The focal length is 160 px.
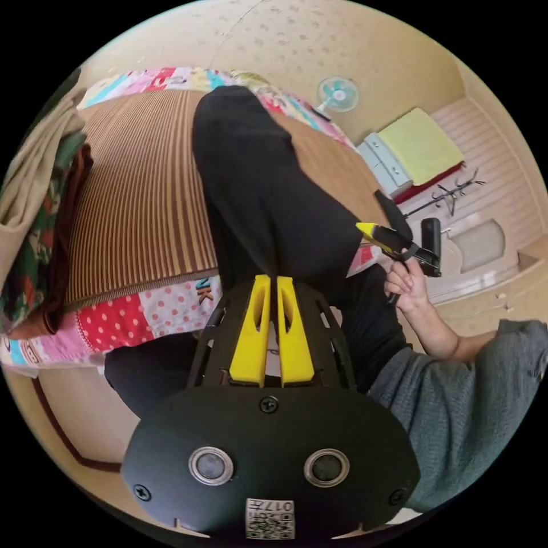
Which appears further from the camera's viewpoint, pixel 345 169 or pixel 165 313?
pixel 345 169

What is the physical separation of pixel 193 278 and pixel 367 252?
609mm

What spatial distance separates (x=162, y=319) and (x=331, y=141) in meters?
1.317

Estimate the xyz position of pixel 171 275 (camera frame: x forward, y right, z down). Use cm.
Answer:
(23.6, -17.4, -0.5)

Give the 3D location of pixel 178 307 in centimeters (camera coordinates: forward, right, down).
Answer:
(24.9, -16.9, 4.9)

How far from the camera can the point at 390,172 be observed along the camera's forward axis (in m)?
1.550

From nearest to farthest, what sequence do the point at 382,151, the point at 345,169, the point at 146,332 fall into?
the point at 146,332
the point at 345,169
the point at 382,151

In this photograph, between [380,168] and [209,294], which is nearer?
[209,294]

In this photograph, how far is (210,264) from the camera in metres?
0.276

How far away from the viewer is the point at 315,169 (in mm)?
573

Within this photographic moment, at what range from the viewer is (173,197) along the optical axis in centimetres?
25.6

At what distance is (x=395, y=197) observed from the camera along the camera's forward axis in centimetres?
181.9

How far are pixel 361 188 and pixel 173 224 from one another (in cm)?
98.9

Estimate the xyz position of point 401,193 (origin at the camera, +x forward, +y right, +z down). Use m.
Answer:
(1.698, 1.814, -1.231)

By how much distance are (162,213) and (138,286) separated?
0.459ft

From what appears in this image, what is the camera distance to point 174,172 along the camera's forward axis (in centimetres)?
26.5

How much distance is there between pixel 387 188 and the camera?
1.680m

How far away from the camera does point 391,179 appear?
5.188ft

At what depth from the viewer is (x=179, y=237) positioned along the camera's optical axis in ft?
0.833

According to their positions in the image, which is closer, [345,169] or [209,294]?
[209,294]

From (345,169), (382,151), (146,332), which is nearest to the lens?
(146,332)

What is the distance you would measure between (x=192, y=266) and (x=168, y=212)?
0.118 metres

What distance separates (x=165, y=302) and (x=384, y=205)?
3.968 feet
